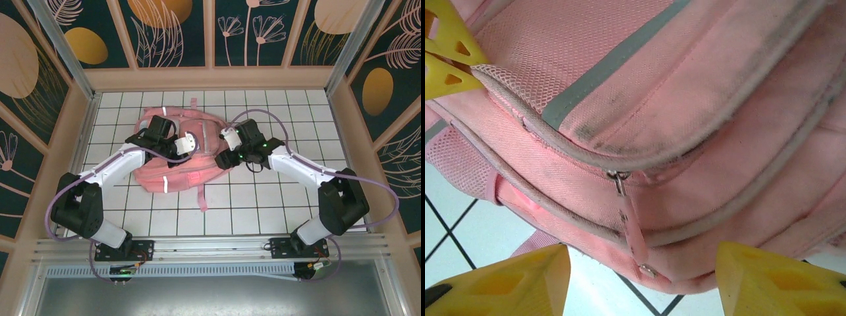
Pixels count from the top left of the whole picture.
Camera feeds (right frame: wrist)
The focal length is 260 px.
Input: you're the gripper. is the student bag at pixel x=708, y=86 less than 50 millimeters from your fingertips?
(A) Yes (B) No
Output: (B)
